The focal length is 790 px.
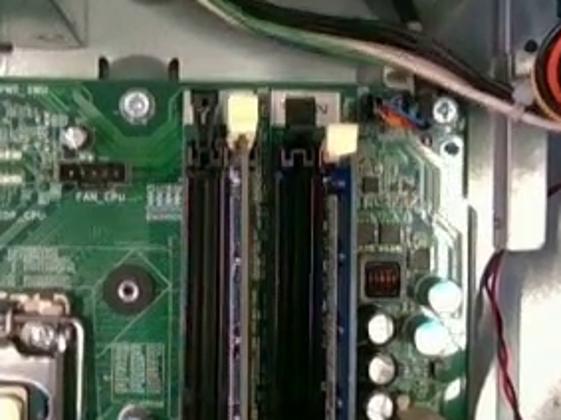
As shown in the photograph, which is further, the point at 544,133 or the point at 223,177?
the point at 544,133

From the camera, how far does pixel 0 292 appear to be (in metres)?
0.178

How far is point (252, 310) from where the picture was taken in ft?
0.575

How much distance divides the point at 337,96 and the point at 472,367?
0.243ft

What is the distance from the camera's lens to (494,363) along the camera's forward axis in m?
0.203

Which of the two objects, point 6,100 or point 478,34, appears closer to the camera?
point 6,100

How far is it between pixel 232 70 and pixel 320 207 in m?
0.043

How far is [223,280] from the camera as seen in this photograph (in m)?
0.171

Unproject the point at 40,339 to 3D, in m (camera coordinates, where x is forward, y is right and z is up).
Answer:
(0.178, -0.055, -0.030)

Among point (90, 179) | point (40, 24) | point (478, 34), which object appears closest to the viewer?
point (40, 24)

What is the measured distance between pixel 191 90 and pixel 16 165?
0.146 feet

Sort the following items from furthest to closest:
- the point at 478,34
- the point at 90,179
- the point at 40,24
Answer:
the point at 478,34 > the point at 90,179 > the point at 40,24

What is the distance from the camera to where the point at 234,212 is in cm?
17.0

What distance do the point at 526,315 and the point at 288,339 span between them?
0.229ft

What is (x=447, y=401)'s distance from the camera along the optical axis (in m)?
0.187

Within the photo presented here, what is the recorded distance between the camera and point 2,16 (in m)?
0.153

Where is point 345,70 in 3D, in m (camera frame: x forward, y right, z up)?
(0.192, 0.015, 0.034)

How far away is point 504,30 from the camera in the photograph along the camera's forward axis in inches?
7.91

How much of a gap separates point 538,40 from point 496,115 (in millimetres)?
22

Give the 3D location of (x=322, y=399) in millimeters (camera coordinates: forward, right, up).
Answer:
(173, 9, -41)

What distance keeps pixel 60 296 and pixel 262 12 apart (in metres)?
0.081

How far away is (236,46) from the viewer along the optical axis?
0.193 metres

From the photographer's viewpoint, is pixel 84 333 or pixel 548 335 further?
pixel 548 335
